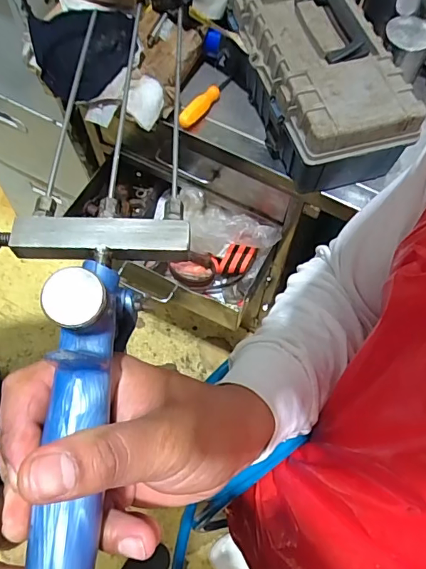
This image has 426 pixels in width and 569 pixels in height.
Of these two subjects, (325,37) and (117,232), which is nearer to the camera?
(117,232)

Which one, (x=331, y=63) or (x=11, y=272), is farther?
(x=11, y=272)

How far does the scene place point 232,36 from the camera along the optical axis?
653 mm

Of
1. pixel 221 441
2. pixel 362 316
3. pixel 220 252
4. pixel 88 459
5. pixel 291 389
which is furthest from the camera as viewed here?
pixel 220 252

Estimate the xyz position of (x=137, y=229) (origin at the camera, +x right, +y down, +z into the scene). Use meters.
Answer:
(-0.039, -0.028, 0.236)

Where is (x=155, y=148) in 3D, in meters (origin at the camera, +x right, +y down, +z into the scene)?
(-0.105, -0.247, 0.850)

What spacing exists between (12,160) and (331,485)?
1.20 meters

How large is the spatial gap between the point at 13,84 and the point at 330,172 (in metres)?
0.66

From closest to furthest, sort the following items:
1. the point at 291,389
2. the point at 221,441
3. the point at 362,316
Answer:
the point at 221,441
the point at 291,389
the point at 362,316

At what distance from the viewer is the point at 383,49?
593 mm

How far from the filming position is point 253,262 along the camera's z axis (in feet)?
2.86

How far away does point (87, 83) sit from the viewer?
670mm

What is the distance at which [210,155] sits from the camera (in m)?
0.69

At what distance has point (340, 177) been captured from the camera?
2.062 ft

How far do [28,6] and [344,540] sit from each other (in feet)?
2.55

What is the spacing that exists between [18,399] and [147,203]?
2.430 ft

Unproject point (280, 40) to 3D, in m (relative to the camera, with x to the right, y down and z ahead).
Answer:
(0.086, -0.309, 0.593)

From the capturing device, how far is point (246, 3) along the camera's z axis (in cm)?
62.3

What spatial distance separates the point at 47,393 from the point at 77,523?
55 millimetres

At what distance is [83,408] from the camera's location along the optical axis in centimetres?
18.9

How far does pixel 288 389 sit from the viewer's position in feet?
0.91

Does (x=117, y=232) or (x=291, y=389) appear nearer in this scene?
(x=117, y=232)

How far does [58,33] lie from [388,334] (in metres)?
0.67
